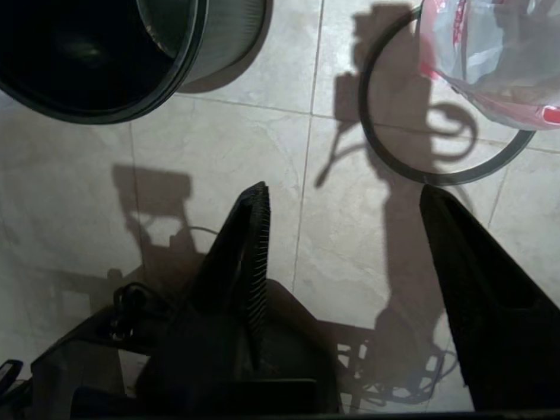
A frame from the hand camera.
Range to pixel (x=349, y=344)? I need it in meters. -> Approximately 0.751 m.
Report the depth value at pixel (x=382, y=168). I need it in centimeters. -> Approximately 59.2 cm.
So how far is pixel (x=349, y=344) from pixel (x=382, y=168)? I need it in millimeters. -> Approximately 372 mm.
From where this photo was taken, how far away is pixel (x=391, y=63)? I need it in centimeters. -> Approximately 52.9 cm.
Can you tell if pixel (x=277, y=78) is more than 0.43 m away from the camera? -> Yes.
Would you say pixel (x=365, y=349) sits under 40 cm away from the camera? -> No.
